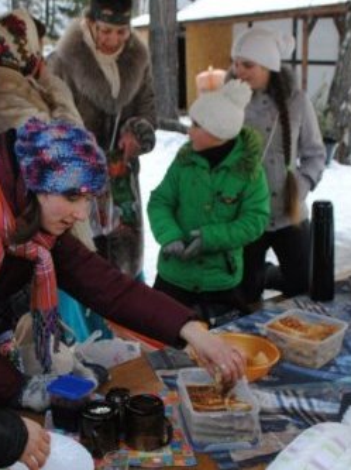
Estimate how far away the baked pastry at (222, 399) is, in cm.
175.3
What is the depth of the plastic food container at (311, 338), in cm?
215.6
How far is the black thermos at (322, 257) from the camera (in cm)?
258.0
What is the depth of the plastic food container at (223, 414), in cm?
167.6
